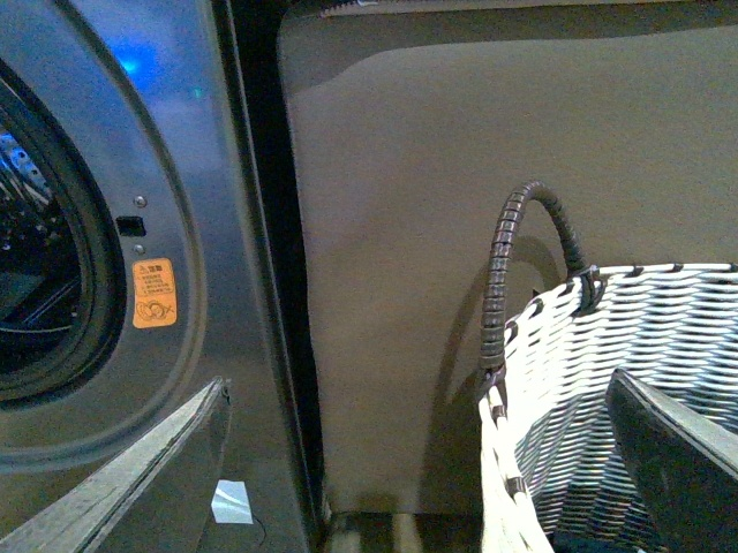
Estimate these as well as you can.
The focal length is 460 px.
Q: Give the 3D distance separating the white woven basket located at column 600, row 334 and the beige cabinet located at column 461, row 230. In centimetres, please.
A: 13.7 cm.
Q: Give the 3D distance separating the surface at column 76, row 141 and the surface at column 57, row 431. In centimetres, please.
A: 30.2 cm.
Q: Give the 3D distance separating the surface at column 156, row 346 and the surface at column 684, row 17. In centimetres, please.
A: 43.2 cm.
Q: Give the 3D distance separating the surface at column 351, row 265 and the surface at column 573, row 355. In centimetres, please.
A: 18.5 cm.
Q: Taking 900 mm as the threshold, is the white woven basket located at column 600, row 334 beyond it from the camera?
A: Nope.
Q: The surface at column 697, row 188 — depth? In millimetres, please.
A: 307 mm.
